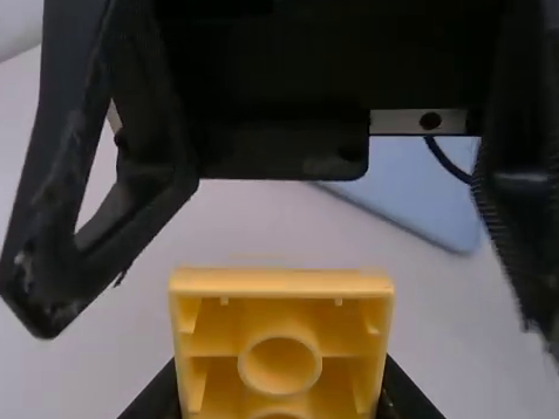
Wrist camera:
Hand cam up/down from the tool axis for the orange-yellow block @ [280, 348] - Up.
